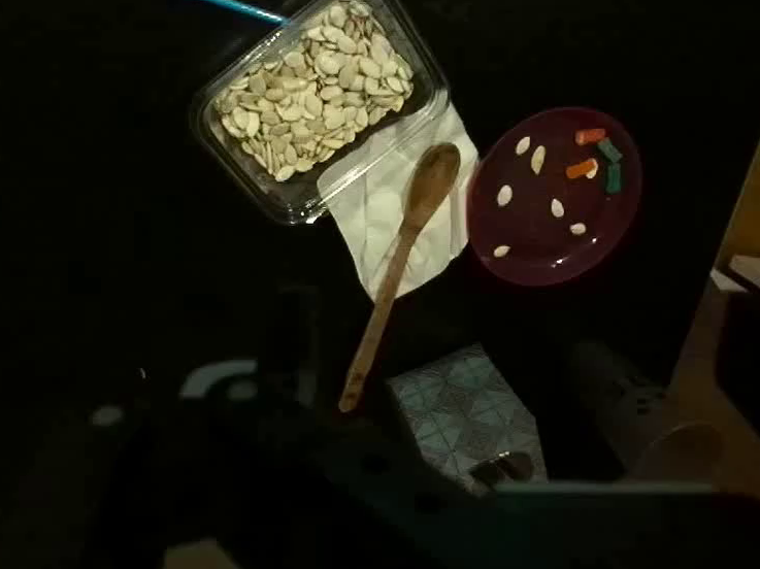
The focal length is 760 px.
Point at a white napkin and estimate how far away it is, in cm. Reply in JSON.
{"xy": [374, 209], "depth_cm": 70.6}
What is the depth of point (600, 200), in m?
0.780
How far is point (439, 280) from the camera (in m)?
0.762
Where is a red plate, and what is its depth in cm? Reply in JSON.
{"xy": [530, 250], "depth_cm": 78.3}
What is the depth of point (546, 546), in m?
0.076
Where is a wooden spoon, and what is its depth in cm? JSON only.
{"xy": [431, 186], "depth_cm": 70.9}
